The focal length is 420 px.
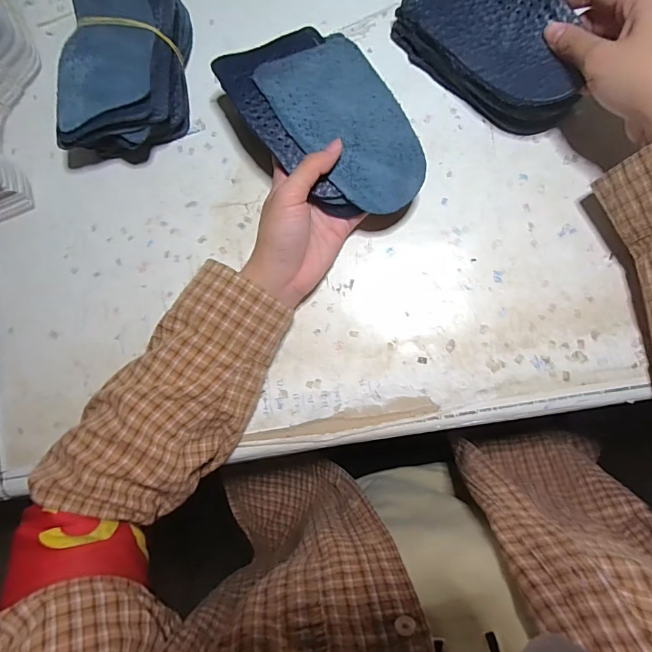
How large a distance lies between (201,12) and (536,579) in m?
0.494

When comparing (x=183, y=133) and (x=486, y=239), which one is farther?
(x=183, y=133)

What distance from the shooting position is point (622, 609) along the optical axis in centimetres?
18.6

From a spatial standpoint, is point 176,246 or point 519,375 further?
point 176,246

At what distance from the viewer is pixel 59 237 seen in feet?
1.250

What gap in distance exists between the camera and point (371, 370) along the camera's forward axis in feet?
1.092

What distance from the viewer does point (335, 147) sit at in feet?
0.966

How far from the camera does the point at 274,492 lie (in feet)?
1.734

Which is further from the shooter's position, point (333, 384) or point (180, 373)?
point (333, 384)

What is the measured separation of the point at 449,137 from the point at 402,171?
7.6 centimetres

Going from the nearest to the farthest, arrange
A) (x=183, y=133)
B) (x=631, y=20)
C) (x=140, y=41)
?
(x=631, y=20)
(x=140, y=41)
(x=183, y=133)

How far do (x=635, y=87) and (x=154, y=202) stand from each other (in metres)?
0.355

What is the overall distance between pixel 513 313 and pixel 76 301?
364 mm

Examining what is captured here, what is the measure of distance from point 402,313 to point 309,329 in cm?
7.5

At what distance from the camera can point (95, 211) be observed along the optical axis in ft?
1.246

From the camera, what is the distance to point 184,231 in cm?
36.4

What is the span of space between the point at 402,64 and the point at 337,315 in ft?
0.723

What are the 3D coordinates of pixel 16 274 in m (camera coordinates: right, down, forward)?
(-0.273, -0.046, 0.382)

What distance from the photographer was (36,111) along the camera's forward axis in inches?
15.59

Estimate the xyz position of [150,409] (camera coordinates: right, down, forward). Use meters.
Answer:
(-0.121, 0.058, 0.296)

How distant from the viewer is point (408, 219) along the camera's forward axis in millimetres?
344

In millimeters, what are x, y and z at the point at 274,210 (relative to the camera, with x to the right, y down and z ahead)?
(-35, -79, 289)

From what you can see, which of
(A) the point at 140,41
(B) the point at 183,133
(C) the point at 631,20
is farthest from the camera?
(B) the point at 183,133
